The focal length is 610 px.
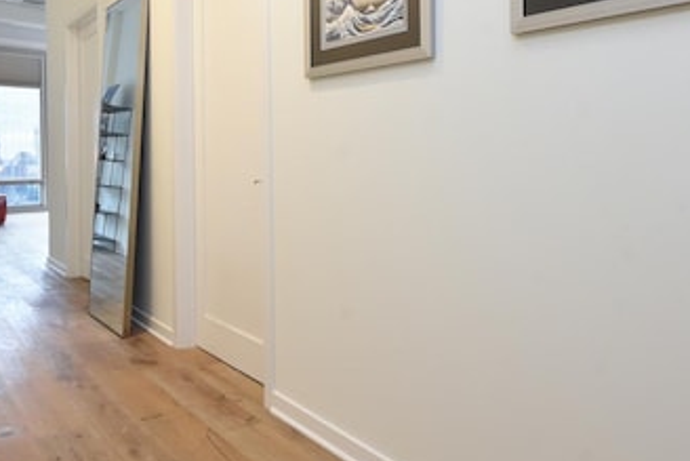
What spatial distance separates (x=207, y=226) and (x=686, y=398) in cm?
231

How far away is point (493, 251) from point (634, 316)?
1.18ft

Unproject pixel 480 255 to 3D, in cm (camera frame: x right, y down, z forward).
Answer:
(35, 6, 170)

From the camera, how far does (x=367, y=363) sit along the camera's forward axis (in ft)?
6.86

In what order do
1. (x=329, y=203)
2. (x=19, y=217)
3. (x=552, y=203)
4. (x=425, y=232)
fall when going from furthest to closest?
(x=19, y=217) → (x=329, y=203) → (x=425, y=232) → (x=552, y=203)

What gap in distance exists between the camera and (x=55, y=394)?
2585mm

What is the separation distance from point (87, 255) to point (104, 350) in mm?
1835

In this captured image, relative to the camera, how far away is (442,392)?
1.85 meters

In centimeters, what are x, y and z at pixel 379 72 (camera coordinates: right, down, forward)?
(11, -51, 193)

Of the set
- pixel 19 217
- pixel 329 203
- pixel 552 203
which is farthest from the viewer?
pixel 19 217

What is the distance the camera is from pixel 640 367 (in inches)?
56.2

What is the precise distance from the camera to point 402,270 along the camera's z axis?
192cm

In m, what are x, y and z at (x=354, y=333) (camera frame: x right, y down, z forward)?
(0.02, 0.34, 2.13)

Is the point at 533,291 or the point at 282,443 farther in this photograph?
the point at 282,443

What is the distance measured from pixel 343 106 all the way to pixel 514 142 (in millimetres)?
685

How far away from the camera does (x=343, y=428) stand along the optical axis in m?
2.20

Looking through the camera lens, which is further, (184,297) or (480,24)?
(184,297)

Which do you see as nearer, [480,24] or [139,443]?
[480,24]

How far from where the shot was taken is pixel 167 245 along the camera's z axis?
3296 mm

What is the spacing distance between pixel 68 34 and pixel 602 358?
4727 mm

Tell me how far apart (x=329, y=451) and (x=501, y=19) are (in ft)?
5.04

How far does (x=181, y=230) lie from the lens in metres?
3.17

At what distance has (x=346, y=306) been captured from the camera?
84.9 inches
